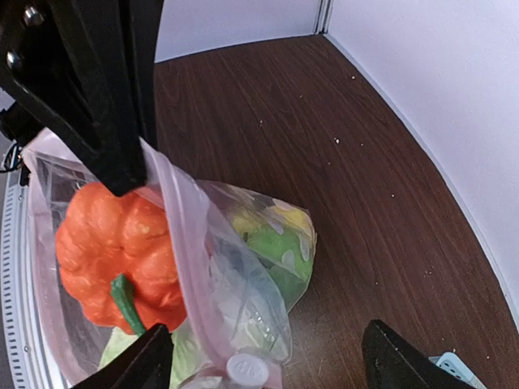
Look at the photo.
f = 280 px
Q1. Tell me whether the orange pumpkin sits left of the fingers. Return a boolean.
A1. True

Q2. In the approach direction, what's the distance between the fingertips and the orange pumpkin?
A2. 0.6 inches

